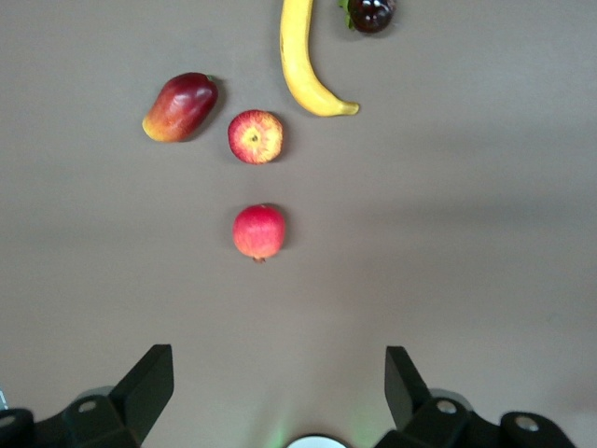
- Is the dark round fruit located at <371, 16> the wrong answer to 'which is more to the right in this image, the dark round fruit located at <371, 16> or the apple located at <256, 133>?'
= no
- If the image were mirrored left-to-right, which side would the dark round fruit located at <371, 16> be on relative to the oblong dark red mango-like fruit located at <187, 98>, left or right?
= left
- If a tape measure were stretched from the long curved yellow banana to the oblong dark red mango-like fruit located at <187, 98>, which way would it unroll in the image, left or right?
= left
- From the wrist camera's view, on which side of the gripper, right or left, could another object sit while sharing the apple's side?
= left
